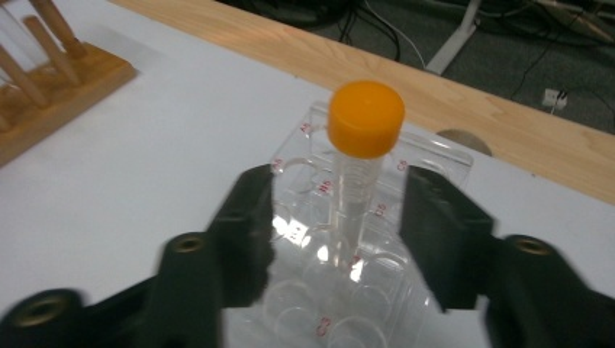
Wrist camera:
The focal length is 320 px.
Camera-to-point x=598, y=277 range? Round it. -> about 7 inches
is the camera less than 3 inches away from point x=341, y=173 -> no
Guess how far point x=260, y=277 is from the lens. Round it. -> about 3 inches
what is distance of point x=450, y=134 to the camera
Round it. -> about 11 inches
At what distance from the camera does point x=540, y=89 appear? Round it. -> about 48 inches
